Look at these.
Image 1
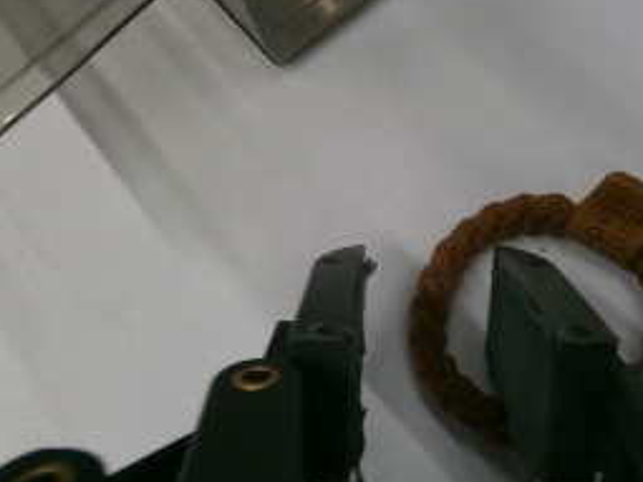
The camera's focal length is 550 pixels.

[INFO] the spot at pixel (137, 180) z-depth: 13.5 centimetres
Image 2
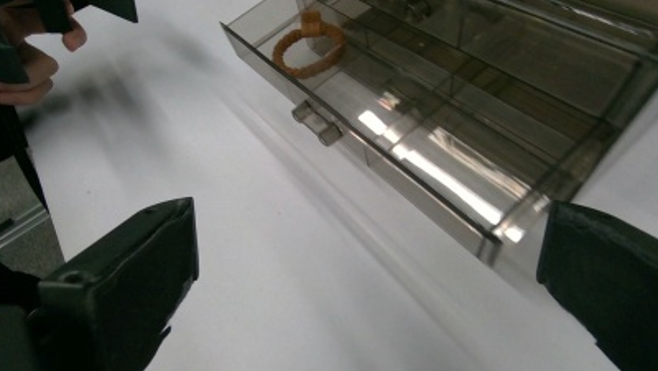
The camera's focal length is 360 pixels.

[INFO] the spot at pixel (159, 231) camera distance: 7.2 centimetres
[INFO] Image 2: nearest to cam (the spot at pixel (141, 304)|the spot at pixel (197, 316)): the spot at pixel (141, 304)
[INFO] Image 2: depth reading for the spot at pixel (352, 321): 18.8 centimetres
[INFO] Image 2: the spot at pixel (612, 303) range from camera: 6.9 centimetres
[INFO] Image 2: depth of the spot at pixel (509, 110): 22.6 centimetres
